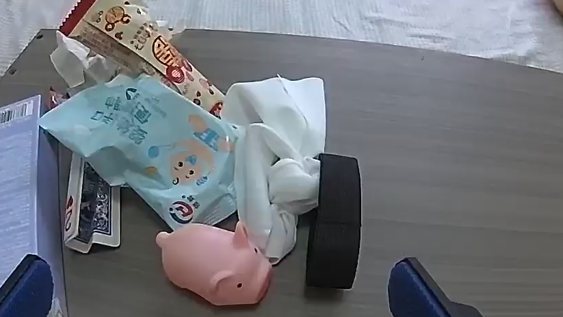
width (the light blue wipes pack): 2.1 inches.
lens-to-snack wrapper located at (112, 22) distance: 8.8 inches.
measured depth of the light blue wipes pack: 7.9 inches.
